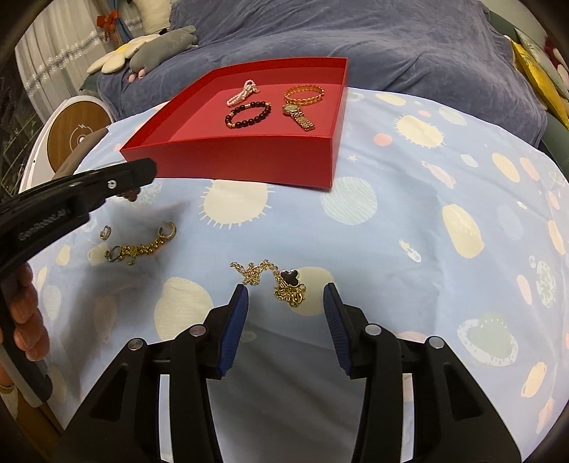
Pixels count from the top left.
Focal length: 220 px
depth from camera for the worktop seen at 409,232
=> ~14.3 cm.
Work out how far point 219,65 is from the camera's viewpoint.
=> ~63.5 cm.
camera to point 120,228 distance pls
=> ~18.8 cm.
